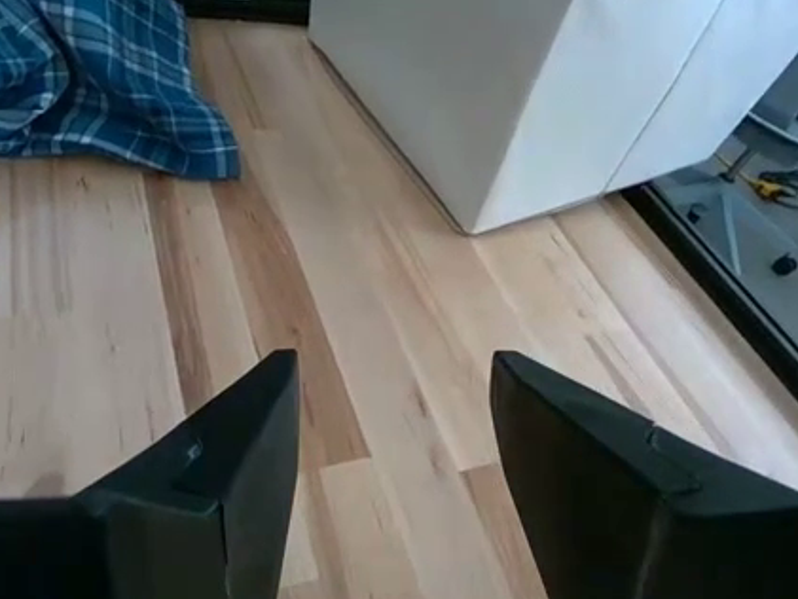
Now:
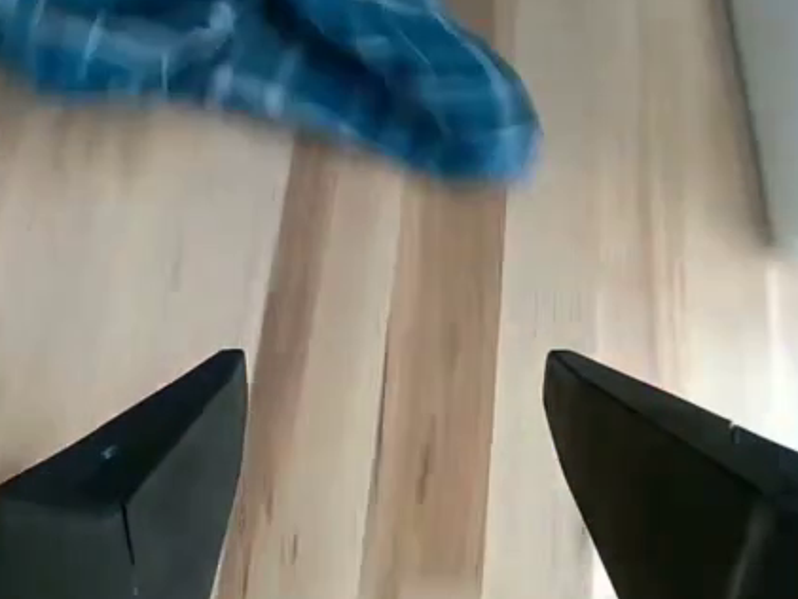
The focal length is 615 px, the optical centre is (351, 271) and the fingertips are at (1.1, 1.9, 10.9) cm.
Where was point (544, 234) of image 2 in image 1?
[320, 242]
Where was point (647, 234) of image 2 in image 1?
[389, 243]
